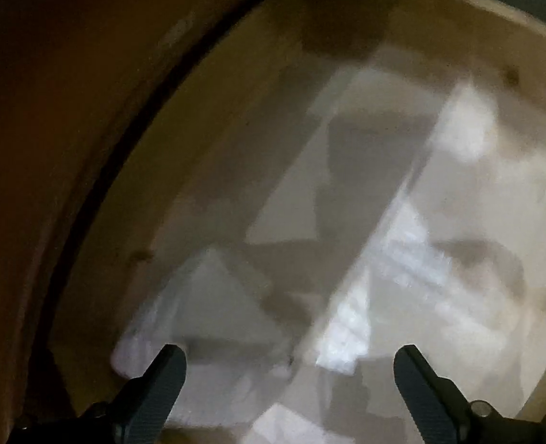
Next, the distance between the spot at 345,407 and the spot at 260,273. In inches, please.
3.9 in.
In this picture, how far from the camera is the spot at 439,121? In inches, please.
6.8 in.
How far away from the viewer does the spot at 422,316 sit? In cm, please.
14.1 cm.
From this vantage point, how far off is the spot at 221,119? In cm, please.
23.3 cm.
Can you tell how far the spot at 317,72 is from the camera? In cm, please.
22.6 cm.
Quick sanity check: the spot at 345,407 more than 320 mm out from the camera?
No.
